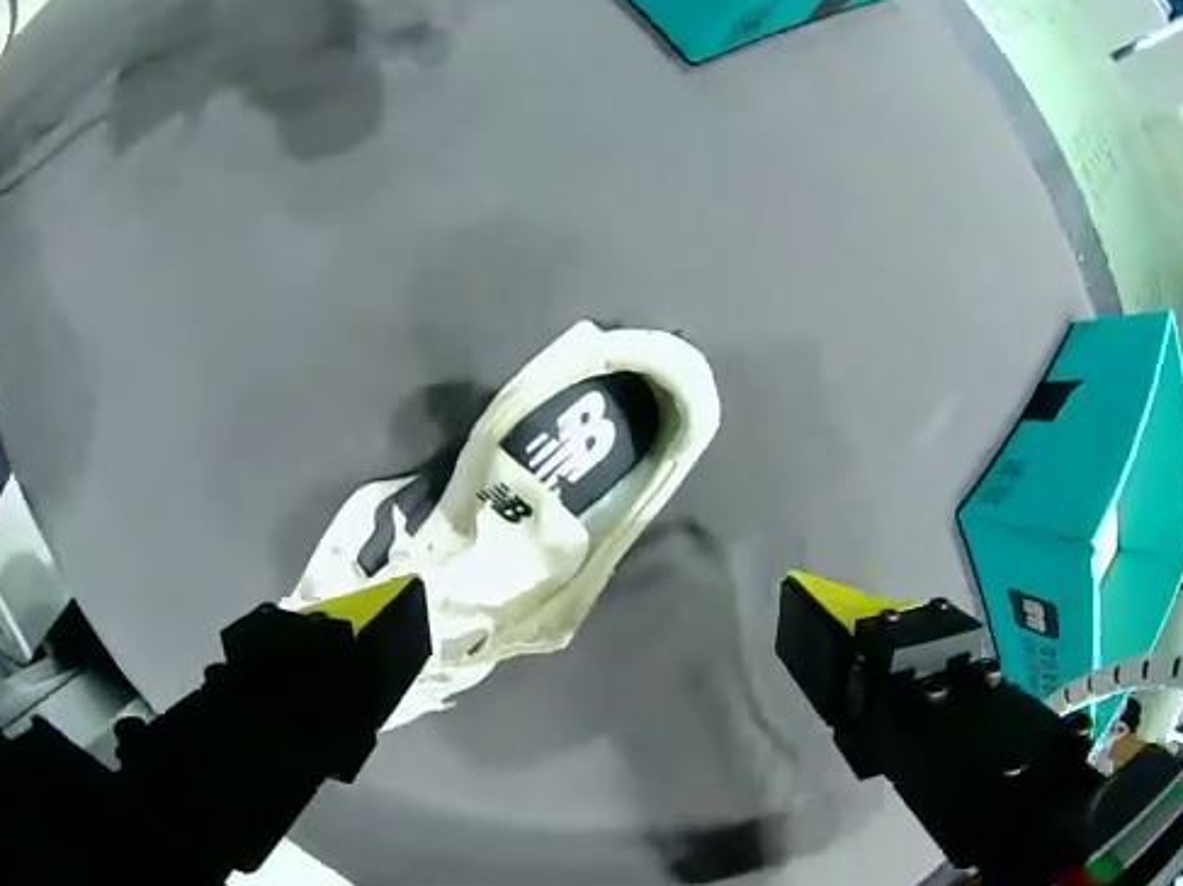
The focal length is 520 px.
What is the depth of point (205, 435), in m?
0.25
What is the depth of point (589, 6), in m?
0.29
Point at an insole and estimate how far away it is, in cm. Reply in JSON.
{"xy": [569, 438], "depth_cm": 24.9}
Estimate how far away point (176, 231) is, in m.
0.24
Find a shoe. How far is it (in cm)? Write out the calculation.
Pixel: (523, 481)
Edge pixels: (464, 442), (592, 610)
Apparent size = sqrt((592 - 464)^2 + (610 - 442)^2) = 211 px
Actual size ≈ 8.3 cm
Distance = focal length * actual size / apparent size = 520 * 8.3 / 211 = 20.5 cm
